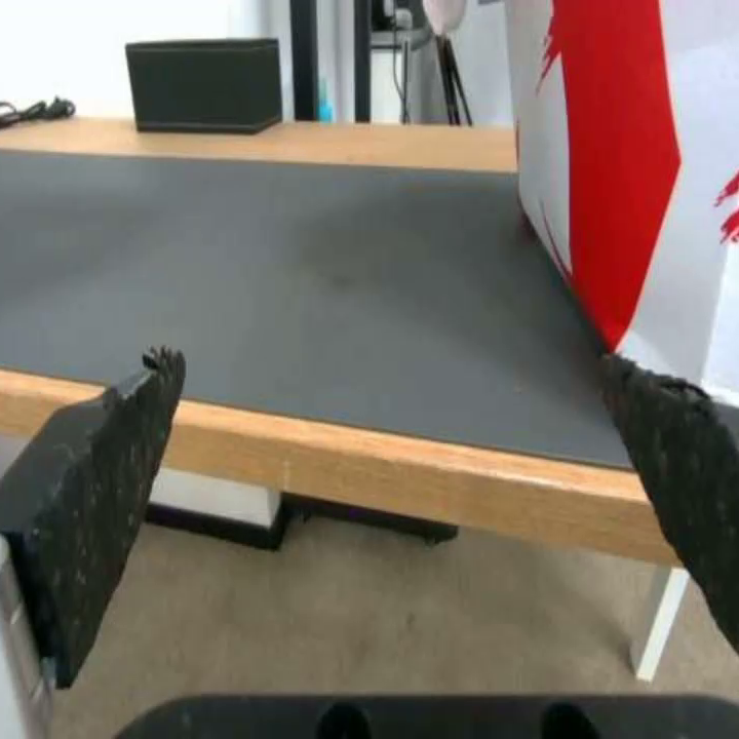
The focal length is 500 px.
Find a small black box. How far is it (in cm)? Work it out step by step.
Location: (193, 85)
Edge pixels: (131, 88), (280, 85)
Span in pixels = sqrt((280 - 131)^2 + (88 - 85)^2) = 149 px
True span ≈ 22.5 cm
Depth = focal length * true span / span in pixels = 500 * 22.5 / 149 = 75.5 cm
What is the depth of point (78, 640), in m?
0.081
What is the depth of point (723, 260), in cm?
17.6
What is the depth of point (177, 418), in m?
0.245
